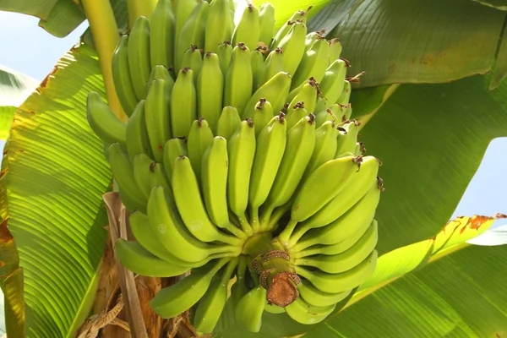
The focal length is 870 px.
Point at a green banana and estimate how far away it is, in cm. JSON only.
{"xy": [266, 164], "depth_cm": 113.0}
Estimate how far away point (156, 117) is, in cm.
120.9
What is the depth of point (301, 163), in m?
1.147
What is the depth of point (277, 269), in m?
1.103
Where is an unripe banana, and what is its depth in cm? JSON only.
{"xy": [241, 170], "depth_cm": 112.8}
